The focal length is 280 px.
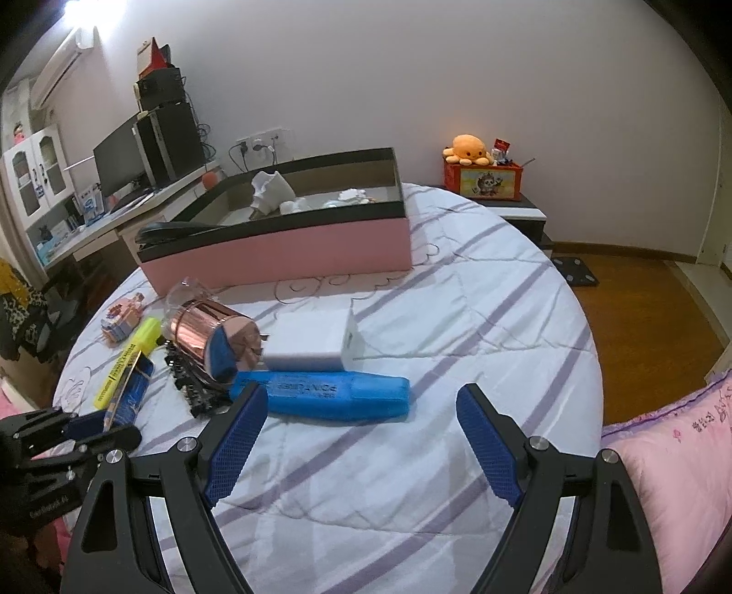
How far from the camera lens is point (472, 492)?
95mm

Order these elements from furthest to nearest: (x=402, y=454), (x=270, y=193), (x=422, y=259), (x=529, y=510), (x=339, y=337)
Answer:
(x=270, y=193), (x=422, y=259), (x=339, y=337), (x=402, y=454), (x=529, y=510)

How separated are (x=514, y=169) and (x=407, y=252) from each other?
3.526 feet

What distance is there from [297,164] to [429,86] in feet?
3.25

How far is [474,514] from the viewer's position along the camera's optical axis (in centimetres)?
8.7

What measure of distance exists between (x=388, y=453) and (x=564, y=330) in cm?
13.5

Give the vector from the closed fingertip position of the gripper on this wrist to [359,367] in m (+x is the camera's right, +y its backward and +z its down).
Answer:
(-0.001, -0.028, -0.006)

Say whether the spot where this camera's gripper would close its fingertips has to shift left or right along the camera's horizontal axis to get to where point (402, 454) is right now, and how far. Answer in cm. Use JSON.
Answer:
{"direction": "right", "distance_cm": 1.8}

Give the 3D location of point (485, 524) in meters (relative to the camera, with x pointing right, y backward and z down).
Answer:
(0.051, -0.083, 0.086)

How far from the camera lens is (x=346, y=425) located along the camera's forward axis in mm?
131

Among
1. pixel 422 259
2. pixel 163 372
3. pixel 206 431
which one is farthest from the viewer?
pixel 422 259

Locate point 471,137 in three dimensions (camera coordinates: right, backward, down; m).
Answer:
(0.440, -0.898, -0.695)

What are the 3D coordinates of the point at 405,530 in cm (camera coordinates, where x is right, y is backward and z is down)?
(1.8, -8.9, 8.8)

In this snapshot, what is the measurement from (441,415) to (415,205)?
253 millimetres

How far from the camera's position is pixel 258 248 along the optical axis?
216 millimetres

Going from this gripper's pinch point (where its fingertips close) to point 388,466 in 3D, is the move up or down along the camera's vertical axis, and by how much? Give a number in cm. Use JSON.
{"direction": "down", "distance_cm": 3.2}

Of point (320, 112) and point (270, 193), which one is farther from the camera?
point (320, 112)

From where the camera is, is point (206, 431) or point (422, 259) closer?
point (206, 431)

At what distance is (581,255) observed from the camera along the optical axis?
1.31 meters

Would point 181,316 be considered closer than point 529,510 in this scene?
No

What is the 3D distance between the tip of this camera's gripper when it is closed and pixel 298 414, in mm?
36

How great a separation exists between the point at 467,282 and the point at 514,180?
1.08 metres

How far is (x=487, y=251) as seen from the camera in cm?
22.3

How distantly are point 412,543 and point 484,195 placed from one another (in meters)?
1.21

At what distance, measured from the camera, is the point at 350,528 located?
0.303 feet

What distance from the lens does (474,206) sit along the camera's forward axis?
0.966 ft

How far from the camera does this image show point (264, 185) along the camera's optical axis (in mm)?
324
